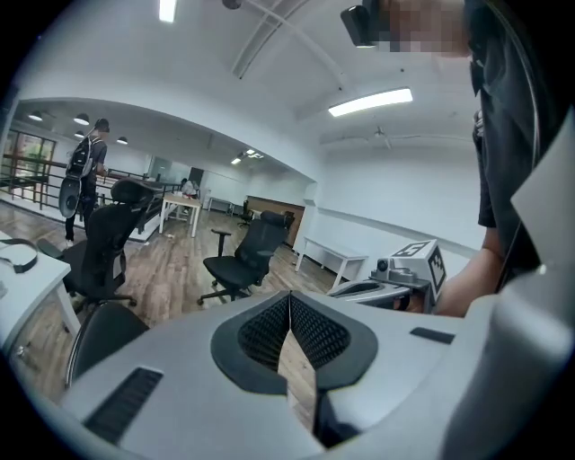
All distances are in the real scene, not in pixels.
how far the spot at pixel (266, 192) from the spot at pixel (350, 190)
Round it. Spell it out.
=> Three hundred sixty-eight centimetres
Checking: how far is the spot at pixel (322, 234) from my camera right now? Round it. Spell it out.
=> Three hundred thirty-five centimetres
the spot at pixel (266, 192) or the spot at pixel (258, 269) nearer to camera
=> The spot at pixel (258, 269)
